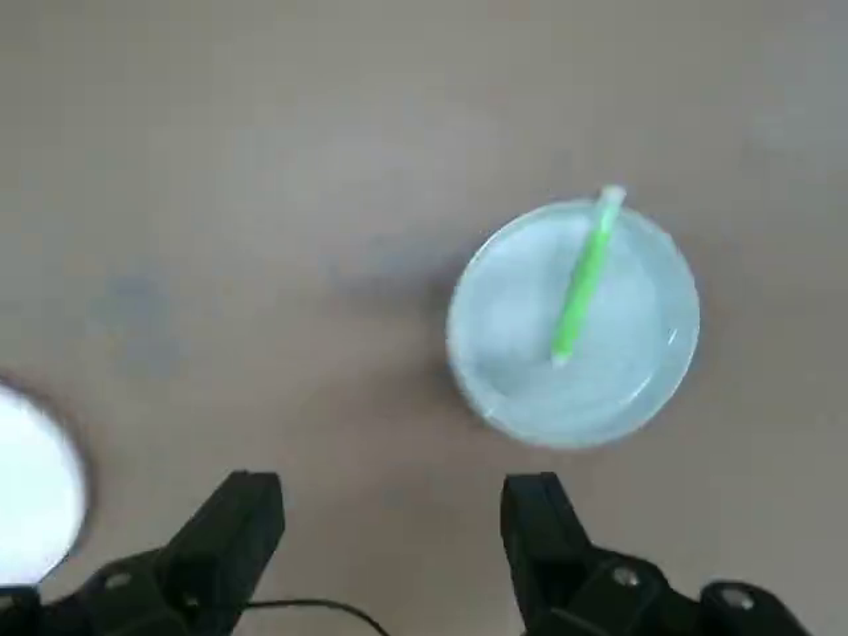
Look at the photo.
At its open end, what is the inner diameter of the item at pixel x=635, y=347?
17.6 centimetres

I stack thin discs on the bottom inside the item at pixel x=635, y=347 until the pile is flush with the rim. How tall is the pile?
1.4 centimetres

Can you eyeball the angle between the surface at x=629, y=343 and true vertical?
87°

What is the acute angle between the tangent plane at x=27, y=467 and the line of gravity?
87°

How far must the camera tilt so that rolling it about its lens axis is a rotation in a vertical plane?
81°

